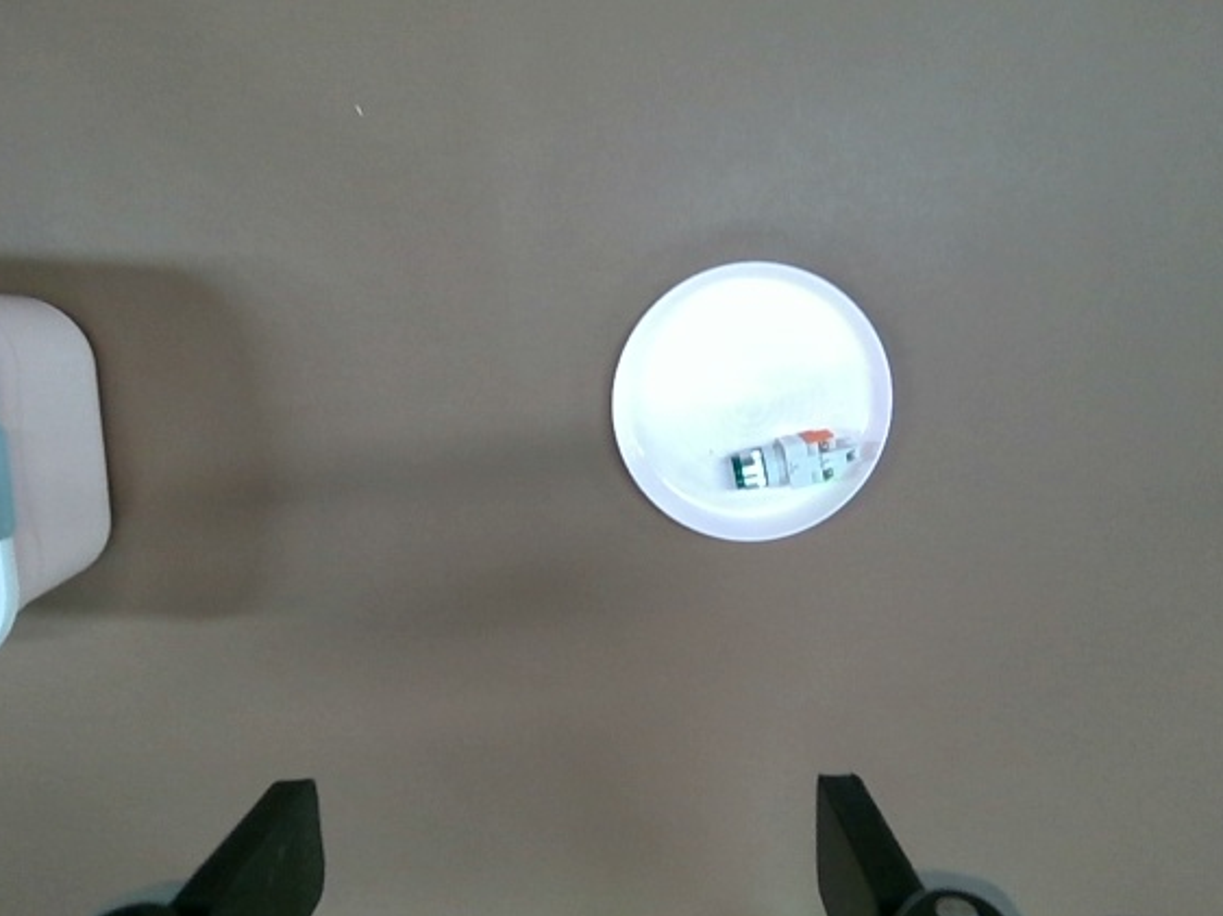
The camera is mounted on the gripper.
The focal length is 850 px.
**Question:** From this photo, how wide is the white plate located at (754,353)?
**Answer:** 185 mm

**Question:** How far away from the viewer does the white plate located at (754,353) sit?
**Answer:** 564 mm

